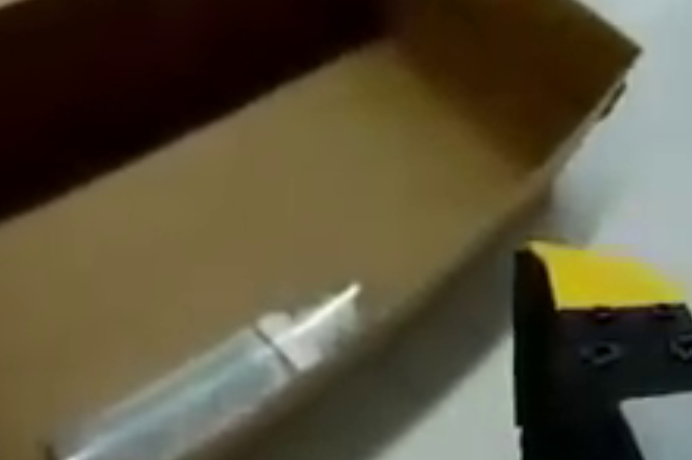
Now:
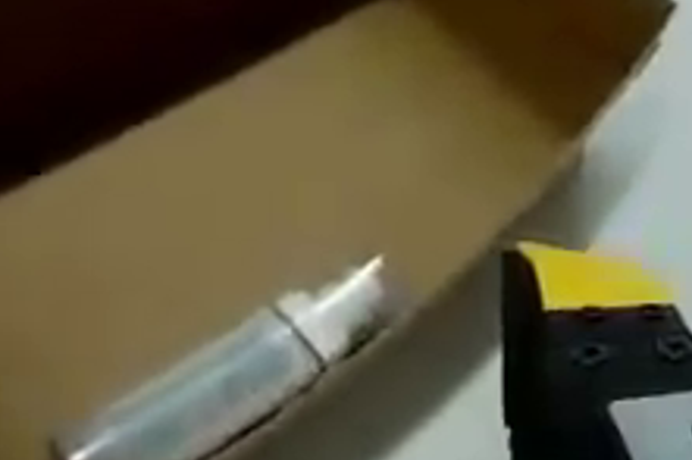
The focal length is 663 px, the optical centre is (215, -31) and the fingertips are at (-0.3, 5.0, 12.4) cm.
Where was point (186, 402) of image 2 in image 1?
[174, 412]
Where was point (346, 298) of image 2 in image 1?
[322, 322]
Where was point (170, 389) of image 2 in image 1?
[158, 400]
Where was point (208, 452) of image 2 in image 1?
[193, 458]
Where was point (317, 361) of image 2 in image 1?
[296, 377]
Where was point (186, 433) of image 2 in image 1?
[173, 441]
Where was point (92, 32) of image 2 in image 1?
[91, 73]
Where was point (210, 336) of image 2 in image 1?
[196, 352]
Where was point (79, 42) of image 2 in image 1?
[79, 82]
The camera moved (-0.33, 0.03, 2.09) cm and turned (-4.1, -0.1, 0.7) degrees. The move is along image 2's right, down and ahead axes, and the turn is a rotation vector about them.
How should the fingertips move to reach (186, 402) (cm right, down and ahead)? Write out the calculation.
Same point in image 1: (174, 412)
Lens distortion: too large to triangulate
Depth ≈ 15.7 cm
Right of the camera ≈ -0.8 cm
Down from the camera ≈ 12.2 cm
Offset = (right, down, depth) − fingertips = (-0.8, 12.2, 15.7) − (-0.3, 5.0, 12.4) = (-0.5, 7.2, 3.3) cm
Is that point where the fingertips would close? no
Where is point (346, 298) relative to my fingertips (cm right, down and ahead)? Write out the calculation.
Same point in image 1: (322, 322)
Lens distortion: too large to triangulate
Depth ≈ 18.8 cm
Right of the camera ≈ 4.1 cm
Down from the camera ≈ 10.4 cm
Offset = (right, down, depth) − fingertips = (4.1, 10.4, 18.8) − (-0.3, 5.0, 12.4) = (4.4, 5.4, 6.4) cm
Is that point where the fingertips would close? no
